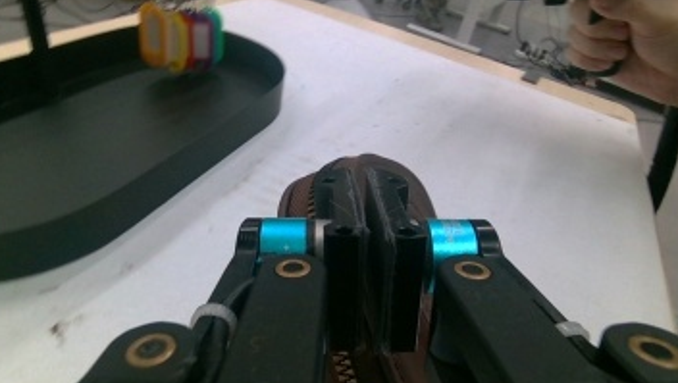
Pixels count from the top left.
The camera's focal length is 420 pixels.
Q: What's the distance from my viewpoint to the point at column 503, row 25?
A: It's about 296.7 cm away.
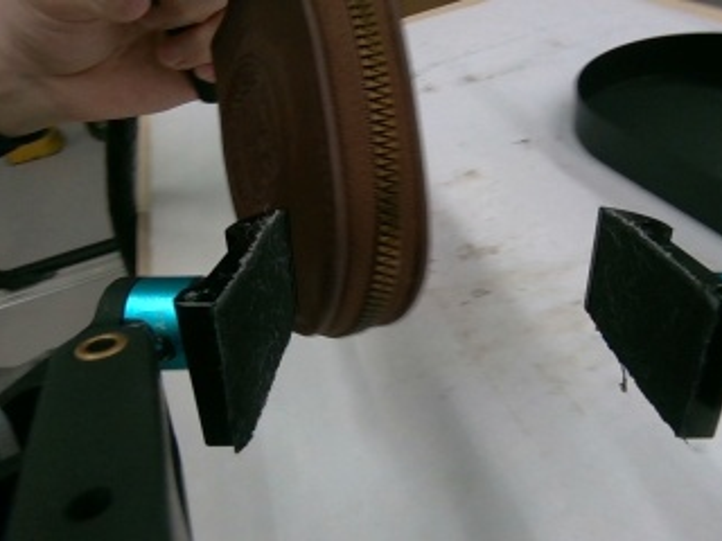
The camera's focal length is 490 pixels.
Q: What's the distance from my viewpoint to the point at column 305, row 233?
A: It's about 12.9 cm away.
